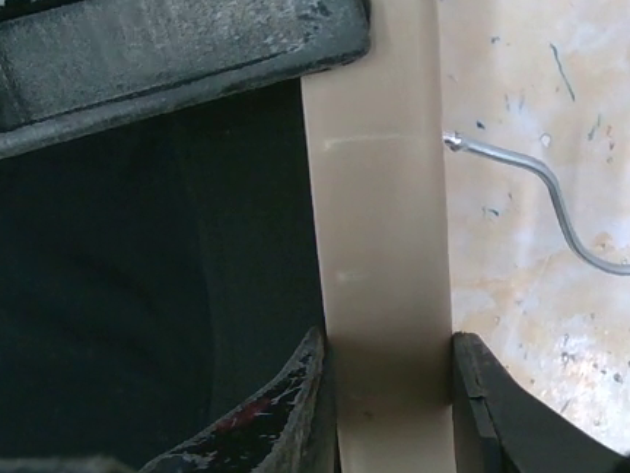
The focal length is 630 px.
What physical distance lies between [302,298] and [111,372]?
0.08 meters

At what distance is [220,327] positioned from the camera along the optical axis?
0.24m

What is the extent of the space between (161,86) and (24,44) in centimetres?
2.3

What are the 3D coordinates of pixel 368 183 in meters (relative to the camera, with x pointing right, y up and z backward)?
(0.011, 0.011, -0.129)

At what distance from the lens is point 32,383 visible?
25.5 centimetres

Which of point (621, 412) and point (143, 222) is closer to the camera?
point (621, 412)

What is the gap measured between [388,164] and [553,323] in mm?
131

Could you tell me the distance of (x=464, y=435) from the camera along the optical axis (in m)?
0.12

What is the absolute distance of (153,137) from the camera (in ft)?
0.82

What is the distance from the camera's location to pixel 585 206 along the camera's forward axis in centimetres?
22.8

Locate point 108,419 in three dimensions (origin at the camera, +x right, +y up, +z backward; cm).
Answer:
(-7.6, -6.9, -24.9)

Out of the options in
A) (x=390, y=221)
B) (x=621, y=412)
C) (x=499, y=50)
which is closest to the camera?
(x=390, y=221)

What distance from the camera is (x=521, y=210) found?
233 mm

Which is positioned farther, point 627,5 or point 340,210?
point 627,5

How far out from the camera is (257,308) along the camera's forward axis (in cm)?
24.3

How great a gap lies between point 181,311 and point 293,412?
0.16 m

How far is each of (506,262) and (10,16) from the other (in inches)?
6.84

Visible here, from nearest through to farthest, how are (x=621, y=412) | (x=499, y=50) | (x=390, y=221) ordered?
1. (x=390, y=221)
2. (x=621, y=412)
3. (x=499, y=50)

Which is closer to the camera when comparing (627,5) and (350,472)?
(350,472)

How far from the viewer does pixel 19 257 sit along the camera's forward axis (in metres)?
0.26

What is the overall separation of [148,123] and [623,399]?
0.21 metres

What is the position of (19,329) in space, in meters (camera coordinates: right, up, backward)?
(-0.110, -0.035, -0.259)

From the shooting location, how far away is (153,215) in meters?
0.25
